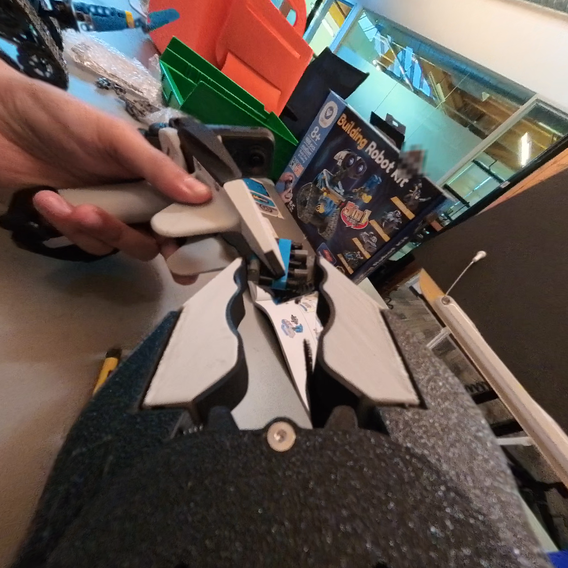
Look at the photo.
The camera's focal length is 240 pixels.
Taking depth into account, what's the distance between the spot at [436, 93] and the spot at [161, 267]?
roughly 5.151 m
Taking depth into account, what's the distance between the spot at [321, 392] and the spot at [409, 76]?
roughly 5.566 m
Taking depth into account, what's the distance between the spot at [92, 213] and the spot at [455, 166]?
roughly 4.240 m
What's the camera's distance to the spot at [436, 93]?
roughly 3.679 m
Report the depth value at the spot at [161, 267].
roughly 0.242 m
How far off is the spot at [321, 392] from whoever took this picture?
roughly 0.077 m
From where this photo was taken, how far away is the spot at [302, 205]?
roughly 0.531 m
